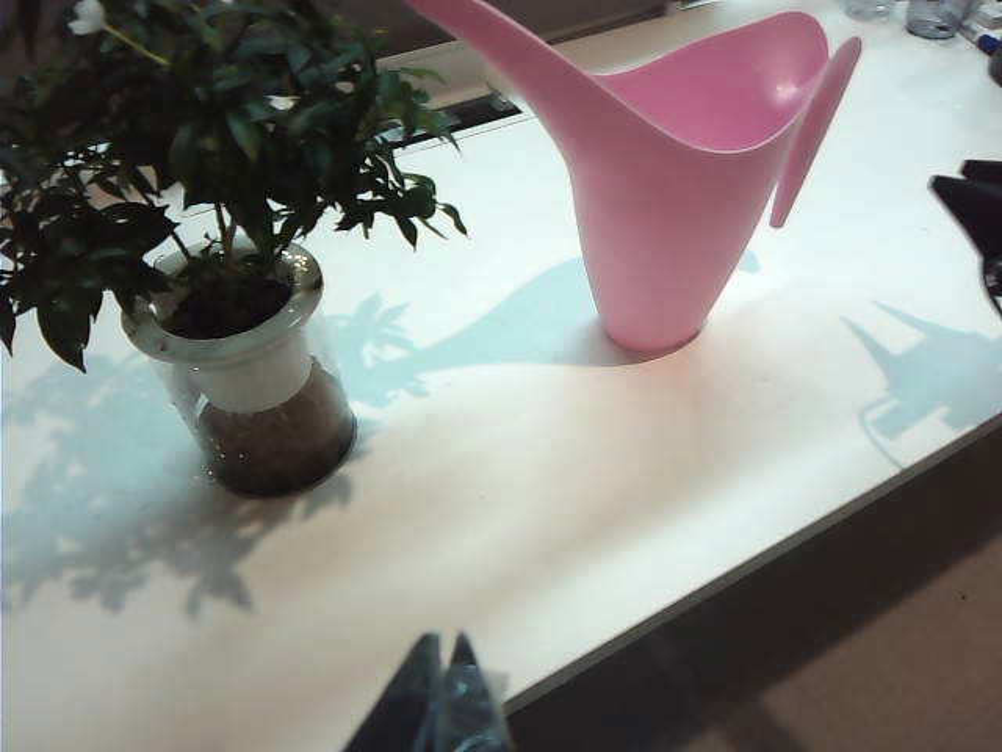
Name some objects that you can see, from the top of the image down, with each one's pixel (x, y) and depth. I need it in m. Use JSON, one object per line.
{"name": "potted green plant", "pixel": [171, 160], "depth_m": 0.326}
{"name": "pink watering can", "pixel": [674, 162], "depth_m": 0.398}
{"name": "clear glass", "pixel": [266, 406], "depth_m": 0.432}

